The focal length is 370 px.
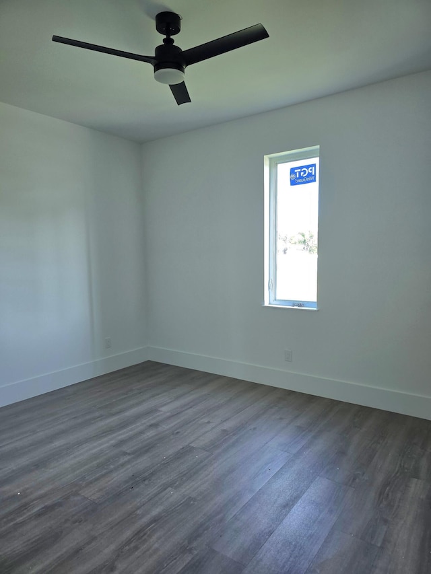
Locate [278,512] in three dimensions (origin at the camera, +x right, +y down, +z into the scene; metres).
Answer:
(0.33, 1.19, 1.94)

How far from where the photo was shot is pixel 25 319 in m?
3.54

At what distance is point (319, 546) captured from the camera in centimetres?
171

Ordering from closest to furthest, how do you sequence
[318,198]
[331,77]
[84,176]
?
[331,77], [318,198], [84,176]

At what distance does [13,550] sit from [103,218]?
328cm

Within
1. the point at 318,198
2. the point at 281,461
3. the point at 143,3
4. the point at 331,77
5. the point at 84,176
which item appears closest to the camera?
the point at 143,3

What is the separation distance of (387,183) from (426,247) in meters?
0.61

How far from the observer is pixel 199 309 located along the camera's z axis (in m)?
4.31

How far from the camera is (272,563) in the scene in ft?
5.30

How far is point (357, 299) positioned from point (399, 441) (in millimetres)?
1172

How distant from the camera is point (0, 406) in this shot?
335 cm

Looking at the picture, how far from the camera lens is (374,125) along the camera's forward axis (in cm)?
305

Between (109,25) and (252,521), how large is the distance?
285cm

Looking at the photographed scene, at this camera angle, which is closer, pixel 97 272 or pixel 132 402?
pixel 132 402

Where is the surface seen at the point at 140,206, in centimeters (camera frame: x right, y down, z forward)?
(-96, -103, 470)

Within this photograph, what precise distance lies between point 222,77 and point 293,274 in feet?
6.16

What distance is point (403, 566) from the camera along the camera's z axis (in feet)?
5.26

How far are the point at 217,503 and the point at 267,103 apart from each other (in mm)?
3217

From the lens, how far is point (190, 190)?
14.0ft

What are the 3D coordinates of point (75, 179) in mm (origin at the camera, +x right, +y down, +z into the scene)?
(-1498, -1155, 3945)

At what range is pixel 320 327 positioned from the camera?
345 centimetres

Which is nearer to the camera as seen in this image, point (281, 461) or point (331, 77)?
point (281, 461)

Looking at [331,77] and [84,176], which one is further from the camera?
[84,176]
